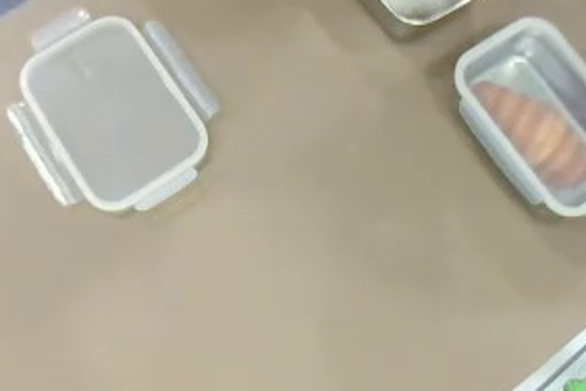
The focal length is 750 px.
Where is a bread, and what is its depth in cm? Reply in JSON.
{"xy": [535, 125], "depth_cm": 74.2}
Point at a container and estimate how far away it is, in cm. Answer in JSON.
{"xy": [528, 61], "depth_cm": 76.7}
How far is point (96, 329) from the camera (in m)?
0.640
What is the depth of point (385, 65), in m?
0.756
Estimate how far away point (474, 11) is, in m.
0.794
